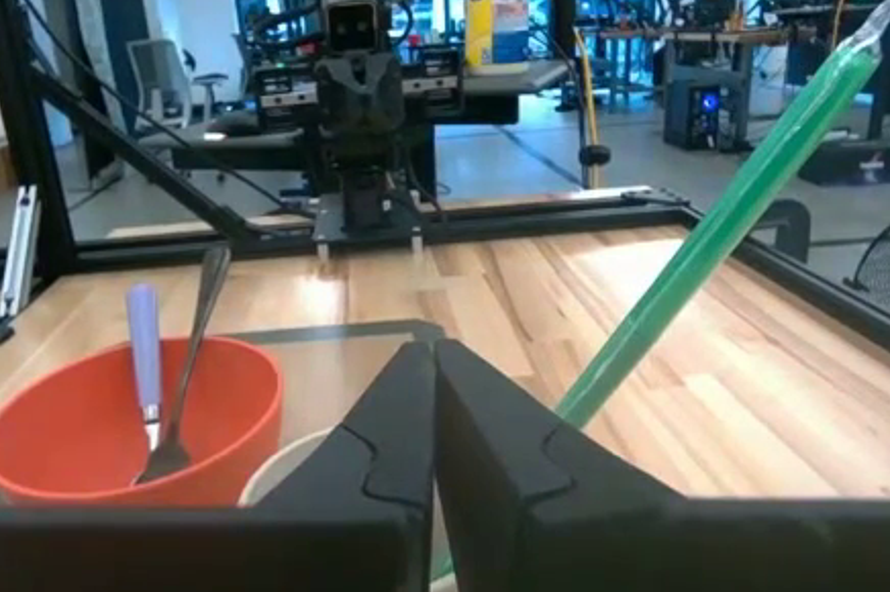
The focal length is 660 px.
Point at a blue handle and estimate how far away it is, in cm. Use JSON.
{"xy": [141, 299], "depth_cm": 40.3}
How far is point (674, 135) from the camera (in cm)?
477.5
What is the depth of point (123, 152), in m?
0.727
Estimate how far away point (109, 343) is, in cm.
57.8
